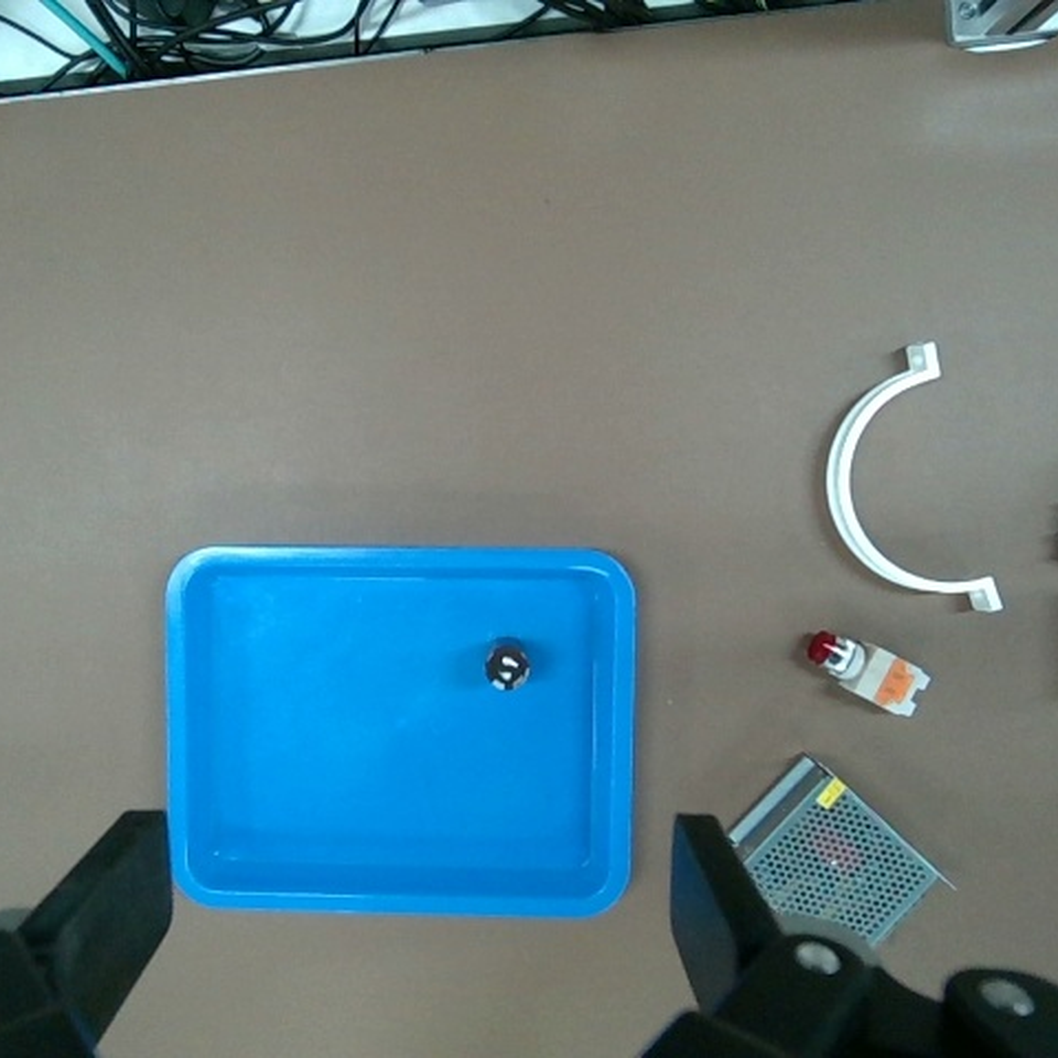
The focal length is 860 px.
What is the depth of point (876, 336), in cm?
62.2
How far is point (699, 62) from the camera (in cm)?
61.8
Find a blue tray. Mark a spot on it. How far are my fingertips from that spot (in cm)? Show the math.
Where the fingertips would meet: pixel (420, 861), depth: about 16.4 cm
Blue tray: pixel (358, 772), depth: about 63.4 cm
Ahead = object depth - fingertip depth = 63.4 - 16.4 = 47.0 cm
Right of the fingertips: about -7.6 cm
Down from the fingertips: about 11.2 cm
Distance = sqrt(ahead^2 + right^2 + down^2) = sqrt(47.0^2 + (-7.6)^2 + 11.2^2) = 48.9 cm
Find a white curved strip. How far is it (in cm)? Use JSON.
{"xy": [924, 369], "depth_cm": 61.0}
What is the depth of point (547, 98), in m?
0.620
